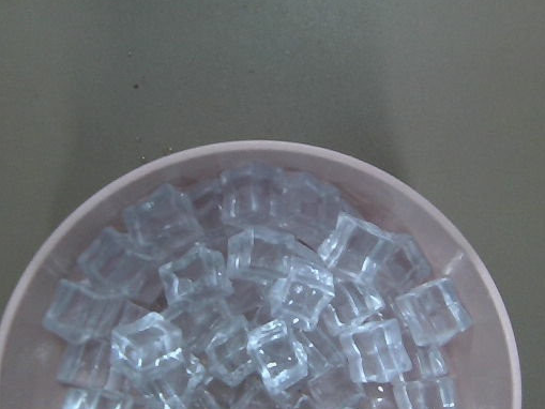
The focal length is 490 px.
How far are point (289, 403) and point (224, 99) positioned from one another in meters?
0.165

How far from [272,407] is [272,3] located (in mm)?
214

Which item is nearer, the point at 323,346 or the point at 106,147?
the point at 323,346

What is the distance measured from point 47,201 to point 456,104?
23.7cm

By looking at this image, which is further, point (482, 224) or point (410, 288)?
point (482, 224)

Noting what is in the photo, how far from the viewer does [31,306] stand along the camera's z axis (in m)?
0.192

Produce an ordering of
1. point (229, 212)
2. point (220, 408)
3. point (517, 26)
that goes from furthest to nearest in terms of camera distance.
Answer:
point (517, 26)
point (220, 408)
point (229, 212)

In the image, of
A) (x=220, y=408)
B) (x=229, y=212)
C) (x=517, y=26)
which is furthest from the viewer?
(x=517, y=26)

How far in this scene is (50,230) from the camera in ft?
0.930

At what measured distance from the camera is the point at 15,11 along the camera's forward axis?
0.910 ft

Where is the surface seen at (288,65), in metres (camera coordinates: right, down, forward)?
(0.009, -0.078, 0.279)

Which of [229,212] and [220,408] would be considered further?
[220,408]

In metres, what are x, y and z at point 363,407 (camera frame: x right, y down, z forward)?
(0.043, 0.095, 0.229)

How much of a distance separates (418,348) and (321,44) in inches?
6.68

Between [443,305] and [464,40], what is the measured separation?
0.512 ft

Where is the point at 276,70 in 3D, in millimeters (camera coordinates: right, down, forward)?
(2, -75, 279)

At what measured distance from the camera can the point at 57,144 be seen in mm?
281

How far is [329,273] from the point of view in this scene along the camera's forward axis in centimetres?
21.9

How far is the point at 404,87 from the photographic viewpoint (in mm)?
280

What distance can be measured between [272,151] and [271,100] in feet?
0.332

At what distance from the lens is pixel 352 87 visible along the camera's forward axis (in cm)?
27.9

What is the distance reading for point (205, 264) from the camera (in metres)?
0.224

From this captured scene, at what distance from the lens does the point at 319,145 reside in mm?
281
